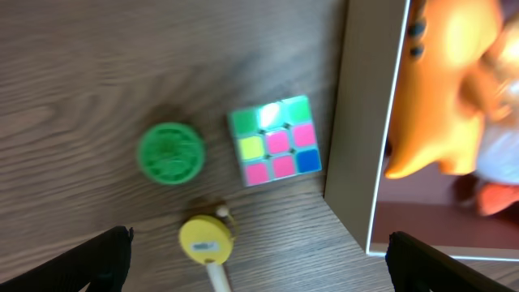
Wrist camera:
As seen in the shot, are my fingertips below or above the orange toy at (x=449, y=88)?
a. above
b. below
b

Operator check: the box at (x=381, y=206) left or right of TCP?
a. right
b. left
a

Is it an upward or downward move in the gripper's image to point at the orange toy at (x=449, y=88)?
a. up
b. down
a

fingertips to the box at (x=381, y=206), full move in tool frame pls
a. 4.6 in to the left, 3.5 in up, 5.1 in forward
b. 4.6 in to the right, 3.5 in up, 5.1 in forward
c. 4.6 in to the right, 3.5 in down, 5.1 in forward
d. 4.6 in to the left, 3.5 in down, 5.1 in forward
c

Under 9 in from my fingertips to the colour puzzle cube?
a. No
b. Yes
b

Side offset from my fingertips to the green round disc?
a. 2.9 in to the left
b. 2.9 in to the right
a

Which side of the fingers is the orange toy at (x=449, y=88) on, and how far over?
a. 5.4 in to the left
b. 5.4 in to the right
b

